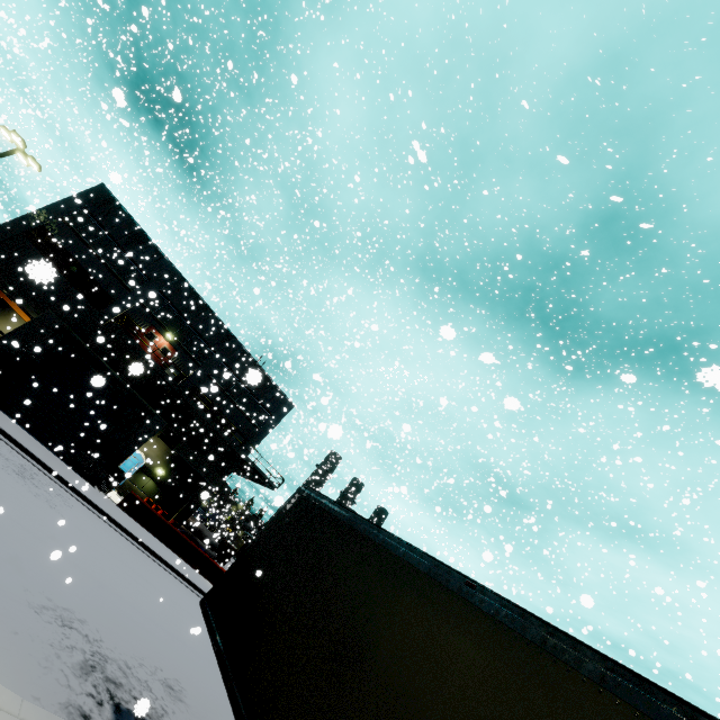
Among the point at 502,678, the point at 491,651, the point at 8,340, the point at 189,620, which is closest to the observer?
the point at 502,678

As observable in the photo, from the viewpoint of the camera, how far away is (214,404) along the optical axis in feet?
105

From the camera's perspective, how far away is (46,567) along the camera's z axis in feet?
27.4

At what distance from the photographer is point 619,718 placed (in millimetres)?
2641

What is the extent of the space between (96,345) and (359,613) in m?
31.2

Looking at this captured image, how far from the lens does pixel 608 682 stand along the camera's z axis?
2.81m

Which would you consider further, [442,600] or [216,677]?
[216,677]

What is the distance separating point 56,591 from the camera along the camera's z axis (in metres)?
7.77

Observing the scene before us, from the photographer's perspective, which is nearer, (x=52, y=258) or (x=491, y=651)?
(x=491, y=651)

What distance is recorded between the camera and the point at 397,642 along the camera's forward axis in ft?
13.2

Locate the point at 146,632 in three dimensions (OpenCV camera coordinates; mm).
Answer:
(-5663, 7247, 9562)

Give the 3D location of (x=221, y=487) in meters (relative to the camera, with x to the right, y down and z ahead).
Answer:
(-11.90, 10.94, 30.84)

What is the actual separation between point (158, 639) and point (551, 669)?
10924 millimetres

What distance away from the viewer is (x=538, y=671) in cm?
312

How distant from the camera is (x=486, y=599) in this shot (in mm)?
3832

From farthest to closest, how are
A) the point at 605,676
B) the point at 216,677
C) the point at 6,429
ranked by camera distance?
the point at 6,429 > the point at 216,677 > the point at 605,676

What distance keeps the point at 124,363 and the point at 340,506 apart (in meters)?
28.9

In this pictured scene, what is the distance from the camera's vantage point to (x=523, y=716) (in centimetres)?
295

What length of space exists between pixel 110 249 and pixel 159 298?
507cm

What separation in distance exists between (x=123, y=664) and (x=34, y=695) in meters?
2.96

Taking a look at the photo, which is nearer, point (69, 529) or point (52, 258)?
point (69, 529)

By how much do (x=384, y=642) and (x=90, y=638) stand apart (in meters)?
6.85

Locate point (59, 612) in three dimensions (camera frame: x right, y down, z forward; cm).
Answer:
(-594, 498, 711)
